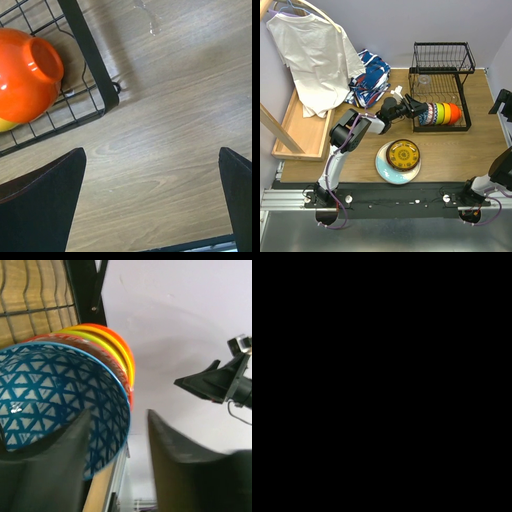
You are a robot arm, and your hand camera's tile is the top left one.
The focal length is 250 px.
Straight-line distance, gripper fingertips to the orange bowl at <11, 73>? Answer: 19 cm
